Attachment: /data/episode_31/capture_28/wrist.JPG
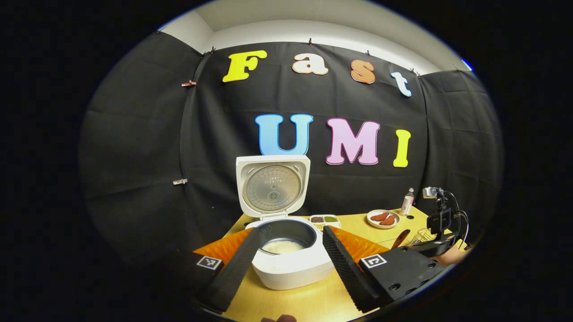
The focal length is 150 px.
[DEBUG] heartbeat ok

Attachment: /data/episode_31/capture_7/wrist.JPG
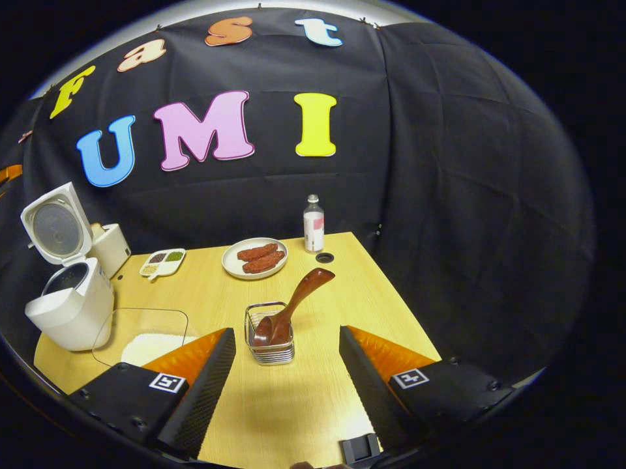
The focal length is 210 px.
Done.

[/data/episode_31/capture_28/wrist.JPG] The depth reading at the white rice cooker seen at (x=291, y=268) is 21.7 centimetres.
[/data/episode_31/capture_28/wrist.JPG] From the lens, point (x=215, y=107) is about 76.5 centimetres away.
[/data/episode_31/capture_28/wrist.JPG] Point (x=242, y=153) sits 82.0 centimetres from the camera.
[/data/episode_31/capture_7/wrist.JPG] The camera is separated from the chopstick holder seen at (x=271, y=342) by 27.2 centimetres.
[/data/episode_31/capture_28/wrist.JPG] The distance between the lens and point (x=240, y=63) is 71.4 centimetres.
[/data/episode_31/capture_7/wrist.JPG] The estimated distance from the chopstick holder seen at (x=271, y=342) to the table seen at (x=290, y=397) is 12.2 centimetres.
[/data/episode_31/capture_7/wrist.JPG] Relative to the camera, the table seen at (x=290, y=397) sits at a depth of 23.5 centimetres.
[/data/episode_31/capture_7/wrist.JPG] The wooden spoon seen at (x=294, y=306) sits 29.4 centimetres from the camera.
